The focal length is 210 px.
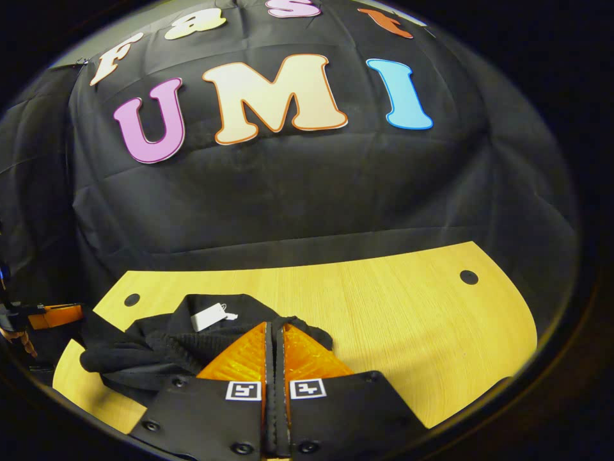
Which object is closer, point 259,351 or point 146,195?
point 259,351

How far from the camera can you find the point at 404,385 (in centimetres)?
19.8

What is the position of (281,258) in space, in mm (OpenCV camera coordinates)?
(-86, 111, 723)

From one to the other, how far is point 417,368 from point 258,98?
0.74 metres

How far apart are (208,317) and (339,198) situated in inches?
19.82

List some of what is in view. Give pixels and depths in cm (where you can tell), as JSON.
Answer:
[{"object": "tag", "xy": [208, 317], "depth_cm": 35.2}, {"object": "garment", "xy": [151, 342]}]

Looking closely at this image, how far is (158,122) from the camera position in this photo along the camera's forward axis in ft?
1.49

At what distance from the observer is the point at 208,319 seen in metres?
0.35

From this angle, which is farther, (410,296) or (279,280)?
(279,280)

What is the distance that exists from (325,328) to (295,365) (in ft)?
0.90

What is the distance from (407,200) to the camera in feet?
2.09

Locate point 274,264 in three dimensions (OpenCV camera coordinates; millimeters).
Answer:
(-115, 133, 732)

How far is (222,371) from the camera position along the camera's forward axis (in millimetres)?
71

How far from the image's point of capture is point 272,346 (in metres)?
0.10

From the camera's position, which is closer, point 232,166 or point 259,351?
point 259,351

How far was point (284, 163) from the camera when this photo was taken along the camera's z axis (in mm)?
563

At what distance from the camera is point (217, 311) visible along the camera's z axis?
36.6cm

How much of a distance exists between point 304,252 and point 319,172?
0.31 meters
